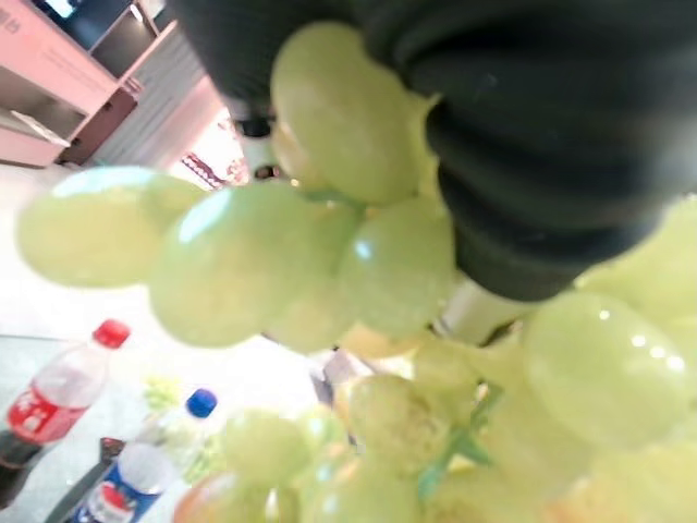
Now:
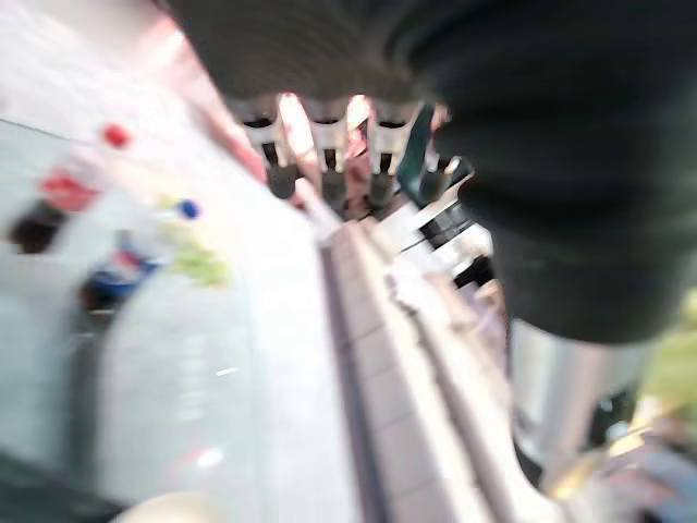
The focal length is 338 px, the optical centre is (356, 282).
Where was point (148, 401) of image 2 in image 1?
out of view
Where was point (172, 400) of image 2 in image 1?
out of view
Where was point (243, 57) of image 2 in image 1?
on the gripper
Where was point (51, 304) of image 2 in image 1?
out of view
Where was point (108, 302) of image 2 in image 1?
out of view
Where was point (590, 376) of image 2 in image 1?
moved
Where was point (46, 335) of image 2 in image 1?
out of view
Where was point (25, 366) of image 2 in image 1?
out of view
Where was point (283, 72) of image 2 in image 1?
on the gripper
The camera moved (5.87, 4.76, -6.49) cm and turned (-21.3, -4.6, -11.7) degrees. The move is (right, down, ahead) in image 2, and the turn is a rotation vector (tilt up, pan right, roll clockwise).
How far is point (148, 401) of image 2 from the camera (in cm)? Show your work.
Match in image 1: out of view, so can't triangulate
Estimated depth ≈ 47.0 cm
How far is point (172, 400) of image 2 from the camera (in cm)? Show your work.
Match in image 1: out of view, so can't triangulate
Estimated depth ≈ 50.0 cm
